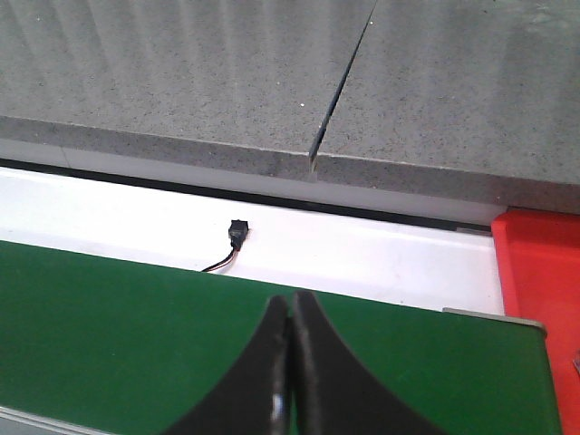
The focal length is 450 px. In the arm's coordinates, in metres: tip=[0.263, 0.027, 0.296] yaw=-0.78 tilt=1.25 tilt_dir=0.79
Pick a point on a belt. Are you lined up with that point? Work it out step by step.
Belt: at (110, 317)
Where the gripper would land, going straight down: below the image
Error right in the image: about -0.155 m
Error up in the image: about 0.163 m
Image right, in the arm's axes = (cos(yaw), sin(yaw)) = (cos(-0.78), sin(-0.78)) = (0.711, -0.703)
Image up, in the arm's axes = (-sin(yaw), cos(yaw)) = (0.703, 0.711)
Move = error right * image right + error up * image up = -0.155 * (0.711, -0.703) + 0.163 * (0.703, 0.711) = (0.004, 0.225) m
New position = tip + move = (0.263, 0.027) + (0.004, 0.225) = (0.267, 0.252) m
Distance to move = sqrt(0.004^2 + 0.225^2) = 0.225 m
Lined up (within 0.02 m)? 0.225 >= 0.02, so no
